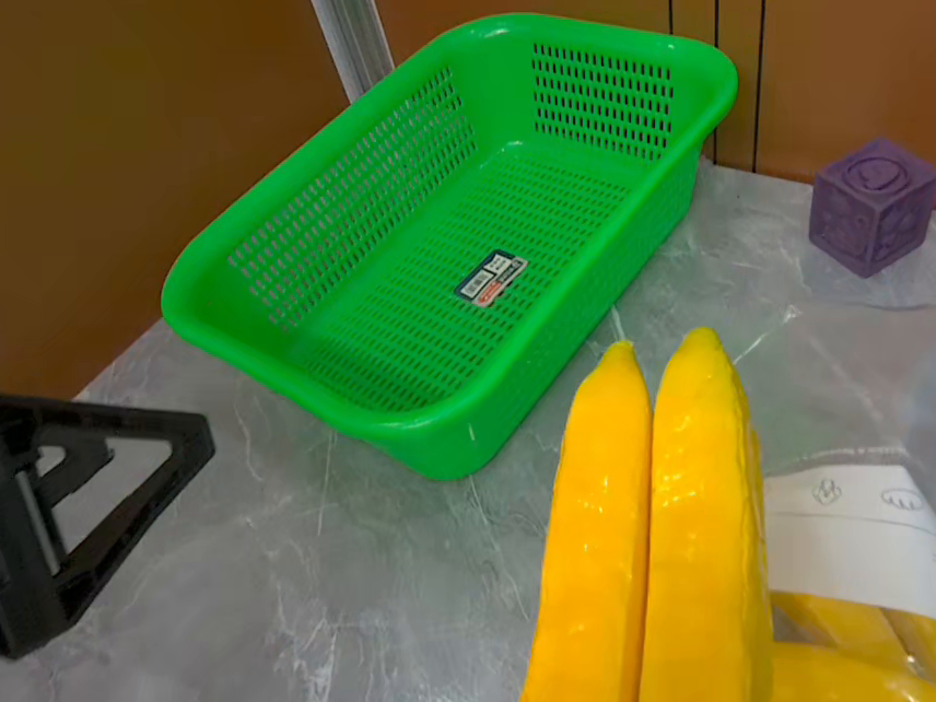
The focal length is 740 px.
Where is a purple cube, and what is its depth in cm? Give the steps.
Location: (876, 195)
Endpoints: (819, 175), (923, 237)
Apparent span = √((923 − 819)² + (237 − 175)²) = 121 px
Physical span ≈ 8.3 cm
Distance from the camera = focal length × physical span / apparent span = 740 × 8.3 / 121 = 50.8 cm
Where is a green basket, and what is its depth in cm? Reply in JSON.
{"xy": [409, 277], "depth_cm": 59.0}
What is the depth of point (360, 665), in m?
0.41
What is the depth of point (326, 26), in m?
0.73
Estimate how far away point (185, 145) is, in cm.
64.9
